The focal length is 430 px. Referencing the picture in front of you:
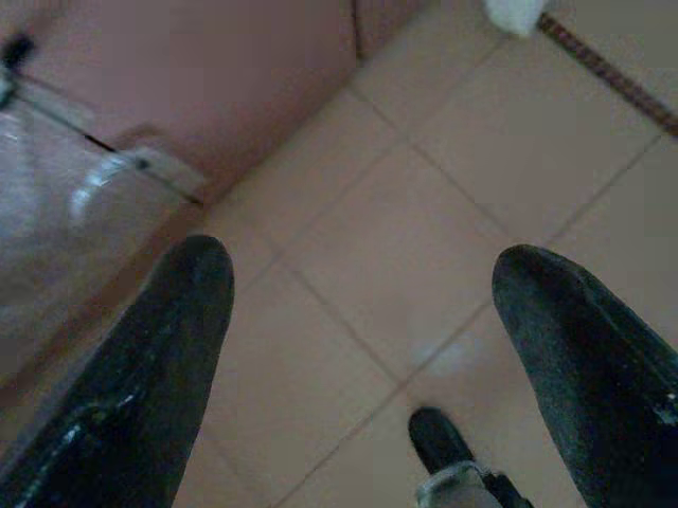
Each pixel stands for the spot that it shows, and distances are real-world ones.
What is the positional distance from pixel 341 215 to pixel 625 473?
0.683 m

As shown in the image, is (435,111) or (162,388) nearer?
(162,388)

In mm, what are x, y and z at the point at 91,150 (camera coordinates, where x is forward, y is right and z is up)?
(410, -240, 98)

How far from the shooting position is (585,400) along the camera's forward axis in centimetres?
6.9

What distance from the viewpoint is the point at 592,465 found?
6.9 cm

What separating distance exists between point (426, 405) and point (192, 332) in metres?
0.658

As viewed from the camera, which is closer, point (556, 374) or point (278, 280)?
point (556, 374)

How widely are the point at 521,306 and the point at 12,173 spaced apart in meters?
0.425

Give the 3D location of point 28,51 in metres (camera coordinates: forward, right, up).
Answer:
(0.302, -0.221, 0.142)

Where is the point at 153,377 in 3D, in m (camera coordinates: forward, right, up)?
(0.060, -0.026, -0.017)

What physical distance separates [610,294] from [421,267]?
63.8 centimetres

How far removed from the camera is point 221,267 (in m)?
0.091

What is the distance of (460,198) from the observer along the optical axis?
711 mm

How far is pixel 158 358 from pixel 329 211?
0.685 meters

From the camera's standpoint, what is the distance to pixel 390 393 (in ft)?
2.242

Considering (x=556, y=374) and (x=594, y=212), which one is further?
(x=594, y=212)

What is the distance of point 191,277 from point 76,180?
42.4 centimetres

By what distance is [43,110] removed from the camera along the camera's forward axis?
34.4 centimetres

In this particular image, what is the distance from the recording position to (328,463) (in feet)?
2.259

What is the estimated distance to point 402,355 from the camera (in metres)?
0.688

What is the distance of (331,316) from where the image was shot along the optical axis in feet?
2.356
